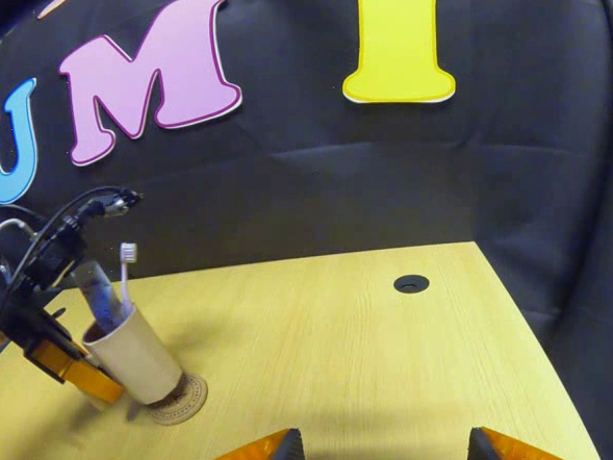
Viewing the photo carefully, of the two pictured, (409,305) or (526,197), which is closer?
(409,305)

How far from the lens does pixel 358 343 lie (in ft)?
1.240

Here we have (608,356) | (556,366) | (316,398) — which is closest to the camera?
(316,398)

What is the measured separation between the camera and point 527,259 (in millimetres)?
519

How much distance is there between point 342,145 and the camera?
1.696ft

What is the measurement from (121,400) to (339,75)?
1.968ft

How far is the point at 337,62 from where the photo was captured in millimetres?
446

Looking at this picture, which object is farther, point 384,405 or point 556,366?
point 556,366

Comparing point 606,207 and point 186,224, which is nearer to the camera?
point 606,207

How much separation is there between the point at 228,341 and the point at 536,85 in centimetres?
64.3

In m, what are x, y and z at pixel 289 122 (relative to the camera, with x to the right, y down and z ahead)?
(-0.032, -0.195, 0.508)

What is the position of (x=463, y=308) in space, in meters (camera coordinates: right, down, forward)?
(0.207, 0.114, 0.394)

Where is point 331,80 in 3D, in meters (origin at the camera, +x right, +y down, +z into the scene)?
(0.025, -0.260, 0.463)

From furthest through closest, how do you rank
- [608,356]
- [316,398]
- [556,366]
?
[556,366]
[608,356]
[316,398]

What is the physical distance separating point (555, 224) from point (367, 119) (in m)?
0.386

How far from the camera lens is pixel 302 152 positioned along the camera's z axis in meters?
0.532

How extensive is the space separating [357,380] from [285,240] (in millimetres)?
361

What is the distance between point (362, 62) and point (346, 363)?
468mm

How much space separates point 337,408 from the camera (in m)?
0.285

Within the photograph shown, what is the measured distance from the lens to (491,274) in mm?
456

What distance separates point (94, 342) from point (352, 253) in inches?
18.55

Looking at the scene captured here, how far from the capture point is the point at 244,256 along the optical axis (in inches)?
26.02

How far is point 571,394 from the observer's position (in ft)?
1.366
